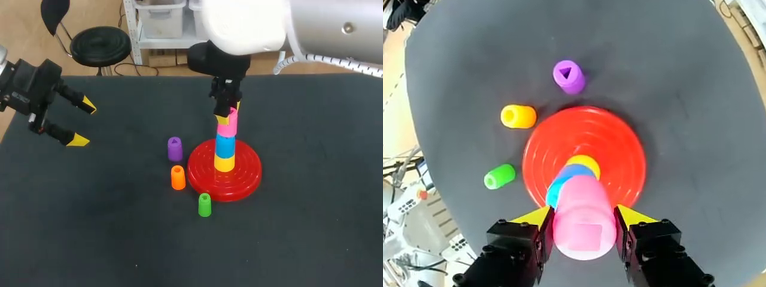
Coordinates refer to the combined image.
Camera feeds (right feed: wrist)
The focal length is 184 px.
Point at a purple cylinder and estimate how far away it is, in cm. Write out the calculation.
Location: (567, 77)
Edges: (560, 86), (580, 66)
Size in pixels = sqrt((580 - 560)**2 + (86 - 66)**2) = 28 px
Physical size ~ 3.1 cm
Depth = focal length * physical size / size in pixels = 184 * 3.1 / 28 = 20.4 cm
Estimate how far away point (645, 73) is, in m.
0.23
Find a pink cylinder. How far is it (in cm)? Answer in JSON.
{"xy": [584, 221], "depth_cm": 7.9}
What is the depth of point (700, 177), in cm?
24.1
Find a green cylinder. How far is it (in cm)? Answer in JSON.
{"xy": [500, 175], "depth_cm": 22.7}
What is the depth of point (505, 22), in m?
0.24
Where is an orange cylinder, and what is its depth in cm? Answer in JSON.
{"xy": [518, 116], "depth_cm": 20.5}
